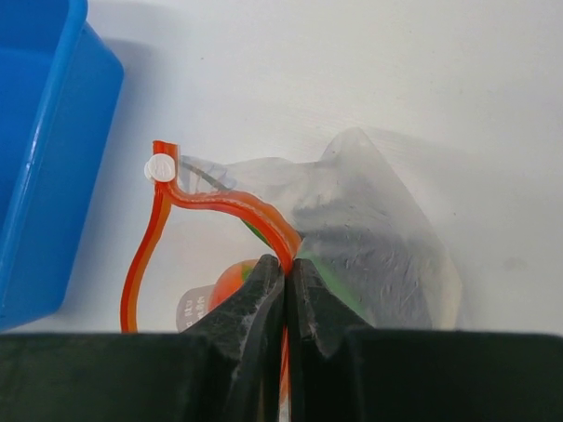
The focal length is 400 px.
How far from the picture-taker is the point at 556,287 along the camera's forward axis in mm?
377

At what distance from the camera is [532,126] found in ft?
1.323

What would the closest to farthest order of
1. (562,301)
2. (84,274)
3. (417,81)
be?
(562,301) < (417,81) < (84,274)

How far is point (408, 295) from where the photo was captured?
384mm

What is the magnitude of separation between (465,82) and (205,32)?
0.318 meters

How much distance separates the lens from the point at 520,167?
0.400 m

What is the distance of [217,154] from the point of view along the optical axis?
480 millimetres

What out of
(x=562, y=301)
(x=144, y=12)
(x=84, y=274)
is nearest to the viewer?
(x=562, y=301)

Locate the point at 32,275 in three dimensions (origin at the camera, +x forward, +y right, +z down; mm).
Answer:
(431, -265, 69)

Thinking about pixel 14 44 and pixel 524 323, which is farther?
pixel 14 44

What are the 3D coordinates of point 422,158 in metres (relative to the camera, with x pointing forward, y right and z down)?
(0.424, 0.151, -0.056)

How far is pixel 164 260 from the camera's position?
1.488ft

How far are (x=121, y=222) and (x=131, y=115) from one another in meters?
0.137

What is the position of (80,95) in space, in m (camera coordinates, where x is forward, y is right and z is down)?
(0.440, -0.218, -0.126)

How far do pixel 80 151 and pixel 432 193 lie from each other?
396mm

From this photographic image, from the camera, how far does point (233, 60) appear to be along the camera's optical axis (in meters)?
0.493

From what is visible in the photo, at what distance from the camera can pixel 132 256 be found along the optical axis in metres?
0.486

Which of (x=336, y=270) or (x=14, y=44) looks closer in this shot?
(x=336, y=270)

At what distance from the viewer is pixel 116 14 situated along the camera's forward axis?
0.542 metres

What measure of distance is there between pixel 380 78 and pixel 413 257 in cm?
20.3

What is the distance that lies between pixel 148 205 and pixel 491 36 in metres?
0.435

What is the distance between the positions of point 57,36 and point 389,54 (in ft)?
1.331
